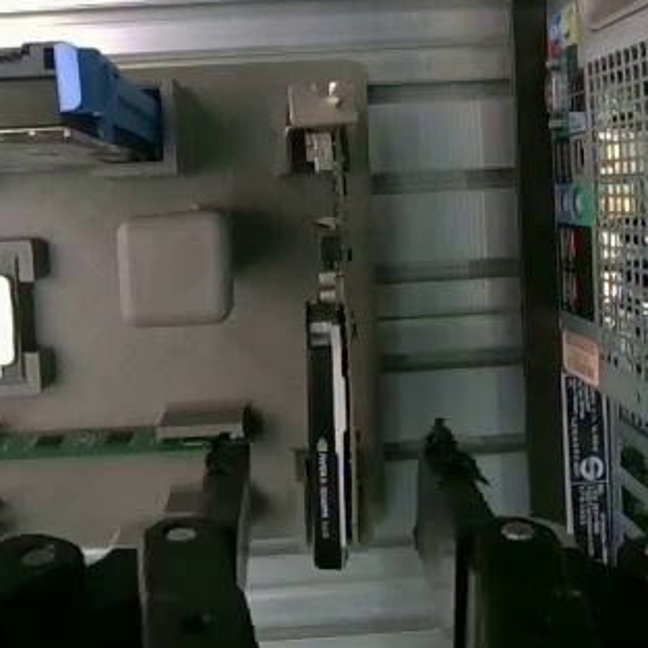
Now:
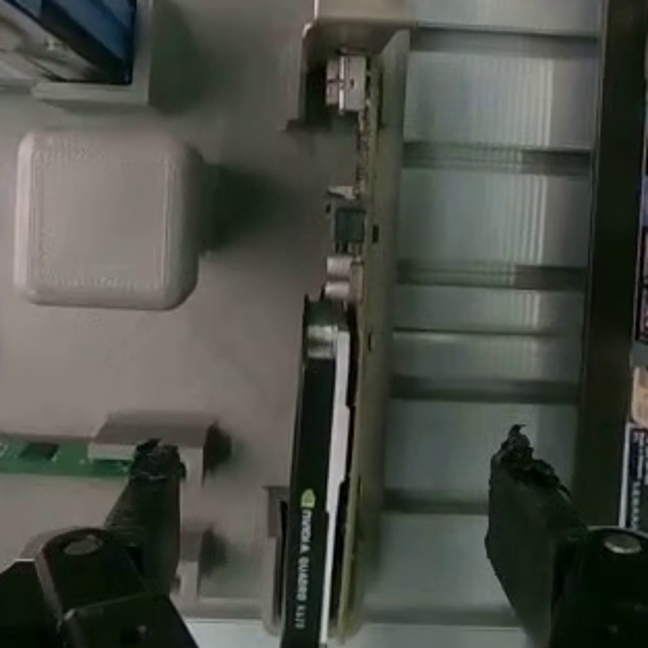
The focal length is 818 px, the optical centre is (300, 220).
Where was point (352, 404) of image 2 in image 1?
[346, 375]
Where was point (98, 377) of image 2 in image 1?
[156, 379]
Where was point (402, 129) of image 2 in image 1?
[368, 167]
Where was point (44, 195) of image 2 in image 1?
[137, 261]
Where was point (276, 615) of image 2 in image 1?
[308, 540]
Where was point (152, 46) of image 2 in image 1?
[175, 129]
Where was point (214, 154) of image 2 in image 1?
[227, 200]
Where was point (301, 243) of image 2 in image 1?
[300, 259]
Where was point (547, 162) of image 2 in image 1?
[484, 179]
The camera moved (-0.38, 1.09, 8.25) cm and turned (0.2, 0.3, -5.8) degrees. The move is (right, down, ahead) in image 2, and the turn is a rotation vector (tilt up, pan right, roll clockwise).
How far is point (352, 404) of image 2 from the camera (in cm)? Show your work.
In image 1: (346, 375)
Lens distortion: small
With the camera's turn undone = (346, 375) rotated by (-0.2, -0.3, 5.8) degrees = (326, 382)
Shift in x = 326 - 352 = -26 px
Pixels from centre = 326 - 300 = 26 px
Depth = (focal length * move right - pixels from centre * move ahead) / shift = (818 * (-0.38) - 26 * 8.25) / (-26) = (-310.84 - 214.5) / (-26) = -525.34 / (-26) = 20.2 cm
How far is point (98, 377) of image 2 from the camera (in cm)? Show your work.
In image 1: (156, 379)
Lens distortion: small
With the camera's turn undone = (156, 379) rotated by (-0.2, -0.3, 5.8) degrees = (136, 367)
Shift in x = 136 - 98 = 38 px
Pixels from centre = 136 - 300 = -164 px
Depth = (focal length * move right - pixels from centre * move ahead) / shift = (818 * (-0.38) - (-164) * 8.25) / 38 = (-310.84 - (-1353)) / 38 = 1042.16 / 38 = 27.4 cm
